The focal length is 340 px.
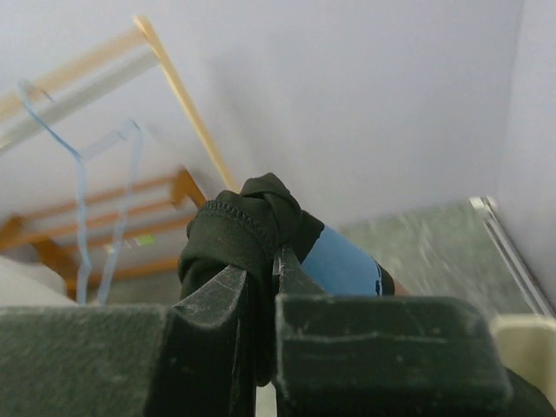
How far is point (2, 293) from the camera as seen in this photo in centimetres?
53.8

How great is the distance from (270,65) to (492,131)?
1.519ft

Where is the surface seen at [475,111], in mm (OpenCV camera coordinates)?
(370, -183, 656)

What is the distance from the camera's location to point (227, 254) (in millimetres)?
115

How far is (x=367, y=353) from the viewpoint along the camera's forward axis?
3.1cm

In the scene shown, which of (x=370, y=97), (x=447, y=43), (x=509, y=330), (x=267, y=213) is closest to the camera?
(x=267, y=213)

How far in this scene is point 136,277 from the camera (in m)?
0.982

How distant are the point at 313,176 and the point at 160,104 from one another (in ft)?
1.155

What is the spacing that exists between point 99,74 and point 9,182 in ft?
1.477

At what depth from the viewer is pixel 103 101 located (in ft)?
2.125

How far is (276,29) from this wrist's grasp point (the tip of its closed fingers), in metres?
0.513

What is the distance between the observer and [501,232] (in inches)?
29.53

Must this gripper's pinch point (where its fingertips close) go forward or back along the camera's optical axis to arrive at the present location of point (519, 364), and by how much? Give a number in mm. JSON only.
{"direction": "forward", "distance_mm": 322}

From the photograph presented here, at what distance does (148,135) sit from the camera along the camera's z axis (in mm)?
700

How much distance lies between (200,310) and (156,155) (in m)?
0.722

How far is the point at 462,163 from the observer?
0.747 meters

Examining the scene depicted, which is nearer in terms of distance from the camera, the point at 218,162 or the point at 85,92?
the point at 85,92

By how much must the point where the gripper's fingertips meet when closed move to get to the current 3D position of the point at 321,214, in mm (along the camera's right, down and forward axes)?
(95, 4, 712)

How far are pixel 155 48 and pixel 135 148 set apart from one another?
29.1 cm

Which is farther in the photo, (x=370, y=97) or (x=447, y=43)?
(x=370, y=97)

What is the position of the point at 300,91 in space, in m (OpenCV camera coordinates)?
(0.029, -0.213, 0.635)

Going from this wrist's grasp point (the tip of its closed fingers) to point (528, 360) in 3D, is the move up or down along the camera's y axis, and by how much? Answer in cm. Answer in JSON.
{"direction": "down", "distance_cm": 19.4}

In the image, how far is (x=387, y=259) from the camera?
0.778 m

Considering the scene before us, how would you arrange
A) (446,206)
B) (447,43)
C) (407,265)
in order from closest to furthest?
(447,43)
(407,265)
(446,206)

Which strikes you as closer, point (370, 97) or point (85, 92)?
point (85, 92)

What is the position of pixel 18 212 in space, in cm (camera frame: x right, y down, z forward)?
(-66.8, 1.6, 84.8)

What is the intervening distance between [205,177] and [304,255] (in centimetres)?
66.2
